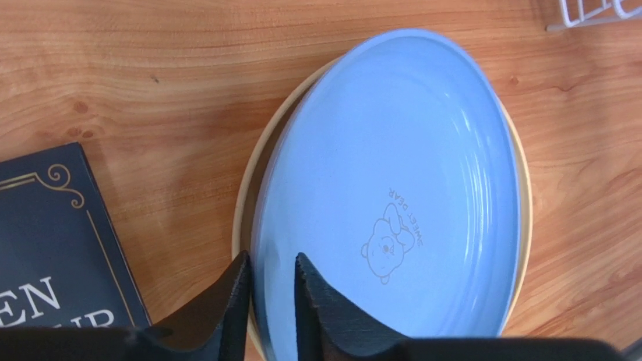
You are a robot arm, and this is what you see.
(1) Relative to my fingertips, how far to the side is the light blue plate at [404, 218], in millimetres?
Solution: right by 71 millimetres
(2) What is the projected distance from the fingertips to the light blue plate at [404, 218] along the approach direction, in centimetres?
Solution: 4.9 centimetres
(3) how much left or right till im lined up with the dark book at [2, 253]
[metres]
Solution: left by 0.097 metres
